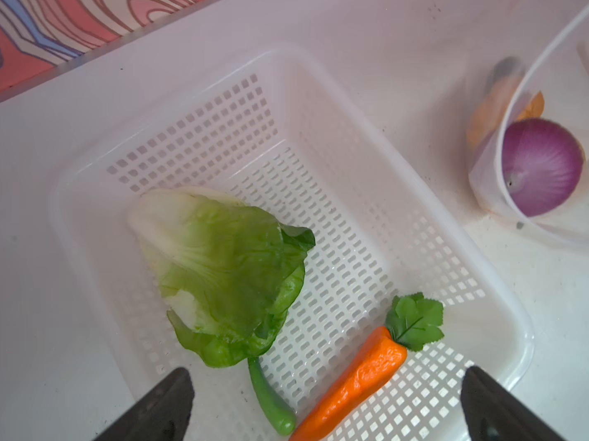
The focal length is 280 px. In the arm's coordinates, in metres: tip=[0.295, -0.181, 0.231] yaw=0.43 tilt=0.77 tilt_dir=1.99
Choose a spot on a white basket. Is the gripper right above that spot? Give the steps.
White basket: at (356, 156)
Spot straight below the gripper: (321, 342)
Gap right in the picture ≈ 0.034 m
Gap up in the picture ≈ 0.167 m
Picture right, in the arm's axes = (cos(yaw), sin(yaw)) = (cos(0.43), sin(0.43)) = (0.909, 0.417)
Picture up, in the arm's axes = (-sin(yaw), cos(yaw)) = (-0.417, 0.909)
Move = gap right × picture right + gap up × picture up = 0.034 × (0.909, 0.417) + 0.167 × (-0.417, 0.909) = (-0.039, 0.166) m
Goal = tip + move = (0.295, -0.181) + (-0.039, 0.166) = (0.256, -0.015) m
Length of the move = √((-0.039)² + 0.166²) = 0.171 m
Lined up (within 0.02 m)? 0.171 ≥ 0.02, so no
